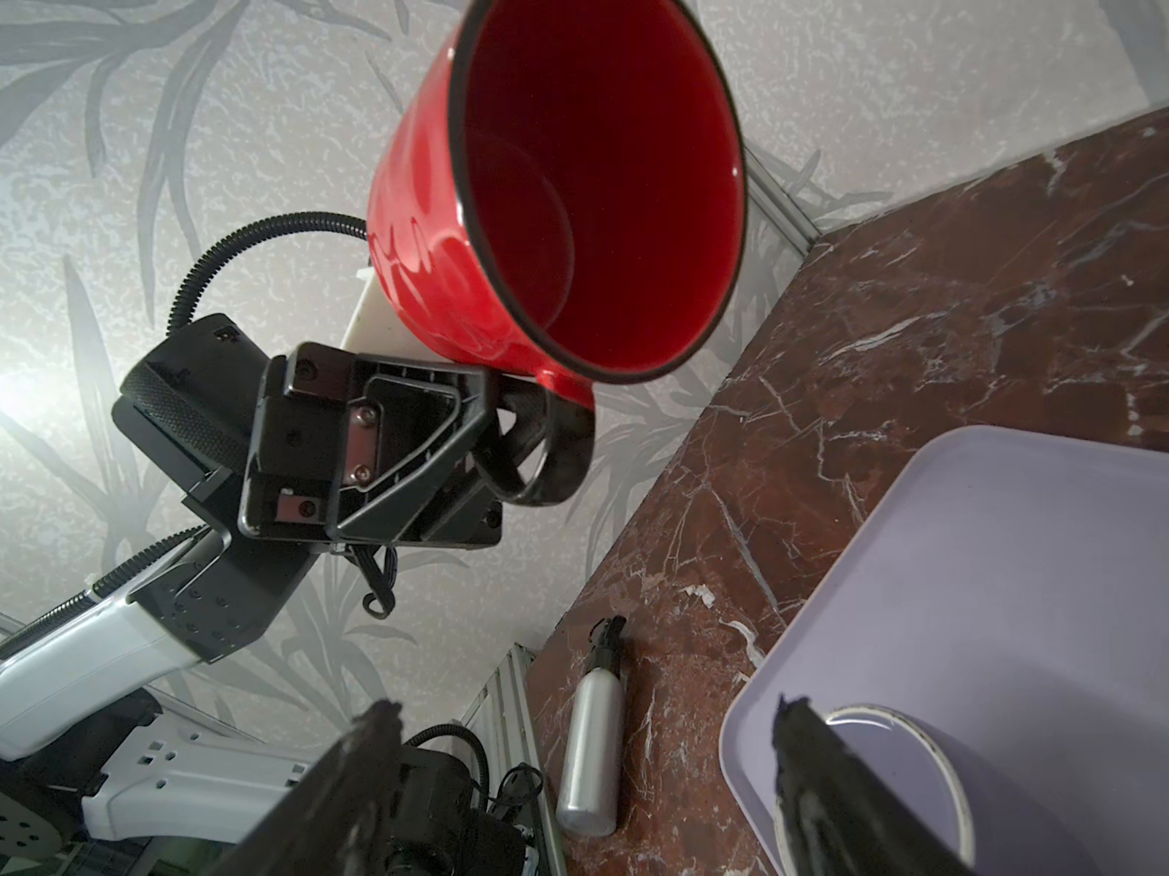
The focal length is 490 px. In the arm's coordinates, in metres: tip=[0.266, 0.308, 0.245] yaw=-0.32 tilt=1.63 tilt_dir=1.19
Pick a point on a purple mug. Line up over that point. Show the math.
Purple mug: at (952, 788)
Where the gripper would land: below the image
Offset right in the image ≈ 0.022 m
Offset up in the image ≈ 0.042 m
Image right, in the arm's axes = (cos(yaw), sin(yaw)) = (cos(-0.32), sin(-0.32)) = (0.949, -0.315)
Image up, in the arm's axes = (-sin(yaw), cos(yaw)) = (0.315, 0.949)
Move = offset right * image right + offset up * image up = 0.022 * (0.949, -0.315) + 0.042 * (0.315, 0.949) = (0.034, 0.033) m
Target = tip + move = (0.266, 0.308) + (0.034, 0.033) = (0.300, 0.341) m
Distance to move = sqrt(0.034^2 + 0.033^2) = 0.047 m
Lined up to begin with (within 0.02 m)? 0.047 >= 0.02, so no
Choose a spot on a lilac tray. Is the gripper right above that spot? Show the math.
Lilac tray: at (1074, 606)
Where the gripper would land: below the image
Offset right in the image ≈ 0.100 m
Offset up in the image ≈ 0.119 m
Image right, in the arm's axes = (cos(yaw), sin(yaw)) = (cos(-0.32), sin(-0.32)) = (0.949, -0.315)
Image up, in the arm's axes = (-sin(yaw), cos(yaw)) = (0.315, 0.949)
Move = offset right * image right + offset up * image up = 0.100 * (0.949, -0.315) + 0.119 * (0.315, 0.949) = (0.132, 0.081) m
Target = tip + move = (0.266, 0.308) + (0.132, 0.081) = (0.398, 0.389) m
Distance to move = sqrt(0.132^2 + 0.081^2) = 0.155 m
Lined up (within 0.02 m)? 0.155 >= 0.02, so no
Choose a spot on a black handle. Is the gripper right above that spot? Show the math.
Black handle: at (562, 455)
Where the gripper would land: below the image
Offset right in the image ≈ 0.023 m
Offset up in the image ≈ 0.046 m
Image right, in the arm's axes = (cos(yaw), sin(yaw)) = (cos(-0.32), sin(-0.32)) = (0.949, -0.315)
Image up, in the arm's axes = (-sin(yaw), cos(yaw)) = (0.315, 0.949)
Move = offset right * image right + offset up * image up = 0.023 * (0.949, -0.315) + 0.046 * (0.315, 0.949) = (0.036, 0.036) m
Target = tip + move = (0.266, 0.308) + (0.036, 0.036) = (0.302, 0.344) m
Distance to move = sqrt(0.036^2 + 0.036^2) = 0.051 m
Lined up (within 0.02 m)? 0.051 >= 0.02, so no
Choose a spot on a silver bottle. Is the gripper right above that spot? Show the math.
Silver bottle: at (589, 750)
Where the gripper would land: below the image
Offset right in the image ≈ -0.214 m
Offset up in the image ≈ 0.220 m
Image right, in the arm's axes = (cos(yaw), sin(yaw)) = (cos(-0.32), sin(-0.32)) = (0.949, -0.315)
Image up, in the arm's axes = (-sin(yaw), cos(yaw)) = (0.315, 0.949)
Move = offset right * image right + offset up * image up = -0.214 * (0.949, -0.315) + 0.220 * (0.315, 0.949) = (-0.134, 0.276) m
Target = tip + move = (0.266, 0.308) + (-0.134, 0.276) = (0.132, 0.584) m
Distance to move = sqrt((-0.134)^2 + 0.276^2) = 0.307 m
Lined up (within 0.02 m)? 0.307 >= 0.02, so no
